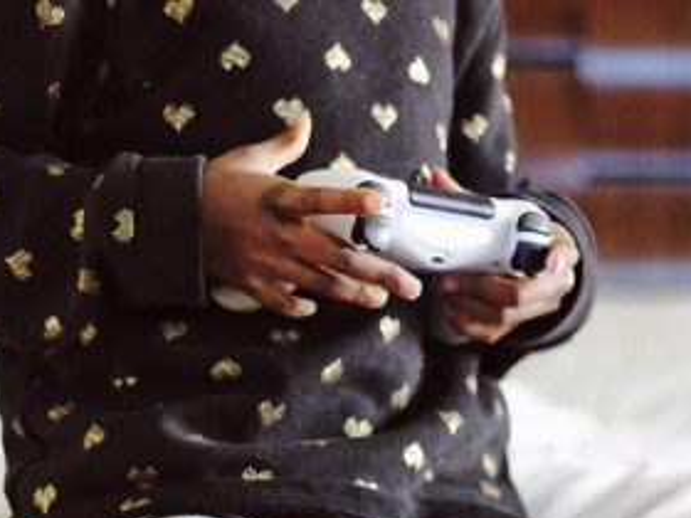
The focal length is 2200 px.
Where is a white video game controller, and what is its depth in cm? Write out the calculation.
Position in the image: (440, 228)
Edges: (297, 181), (549, 247)
Size in pixels = sqrt((549 - 297)**2 + (247 - 181)**2) = 260 px
Actual size ~ 14.9 cm
Distance = focal length * actual size / size in pixels = 2200 * 14.9 / 260 = 126.1 cm
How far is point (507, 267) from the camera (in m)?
1.288
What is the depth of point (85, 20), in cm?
133.1
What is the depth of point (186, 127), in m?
1.310
